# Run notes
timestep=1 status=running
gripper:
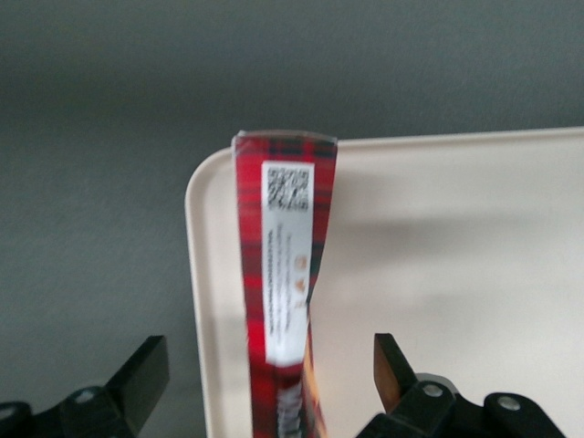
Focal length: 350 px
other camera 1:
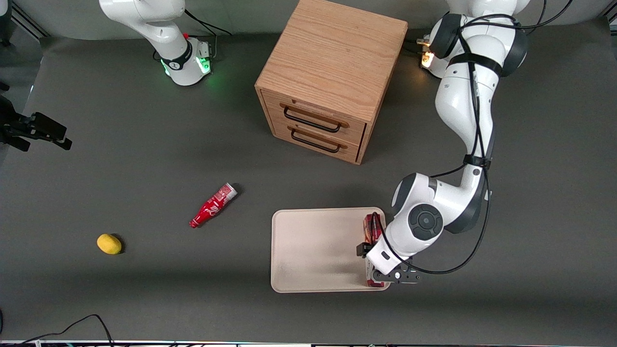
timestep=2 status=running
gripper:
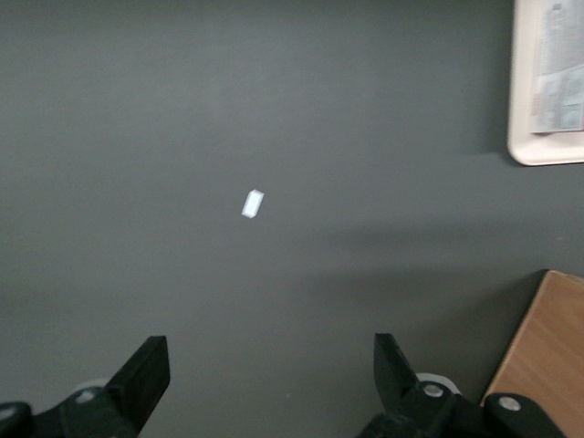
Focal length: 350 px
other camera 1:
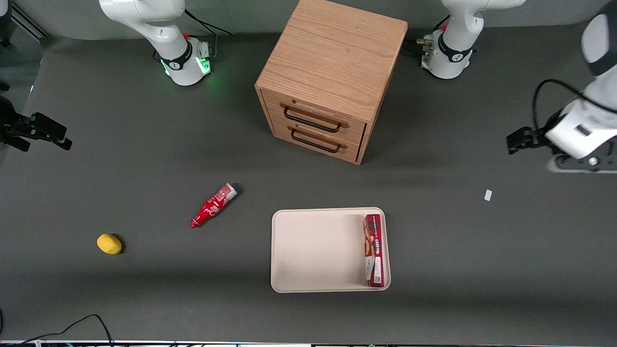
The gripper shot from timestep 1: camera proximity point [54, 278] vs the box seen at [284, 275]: the box seen at [284, 275]
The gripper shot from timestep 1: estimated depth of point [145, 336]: 23 centimetres
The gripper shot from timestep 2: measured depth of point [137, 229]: 54 centimetres
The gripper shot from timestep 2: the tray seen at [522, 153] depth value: 48 centimetres
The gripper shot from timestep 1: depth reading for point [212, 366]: 23 centimetres
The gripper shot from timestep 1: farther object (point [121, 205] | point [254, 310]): point [121, 205]
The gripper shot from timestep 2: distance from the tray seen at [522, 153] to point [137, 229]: 57 centimetres
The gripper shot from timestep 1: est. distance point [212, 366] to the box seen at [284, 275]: 14 centimetres
